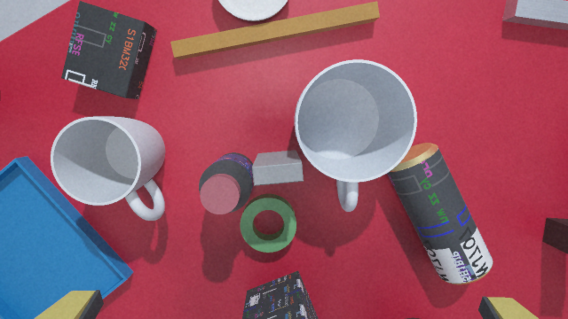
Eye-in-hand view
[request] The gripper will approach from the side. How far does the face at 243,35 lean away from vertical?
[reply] 90 deg.
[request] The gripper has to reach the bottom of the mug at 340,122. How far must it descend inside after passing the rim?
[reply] 0.084m.
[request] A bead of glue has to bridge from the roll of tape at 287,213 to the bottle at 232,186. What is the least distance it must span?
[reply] 0.010m.
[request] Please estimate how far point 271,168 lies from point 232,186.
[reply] 0.032m.
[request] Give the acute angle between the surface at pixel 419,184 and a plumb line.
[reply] 67 deg.
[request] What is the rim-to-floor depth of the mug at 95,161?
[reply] 0.081m.
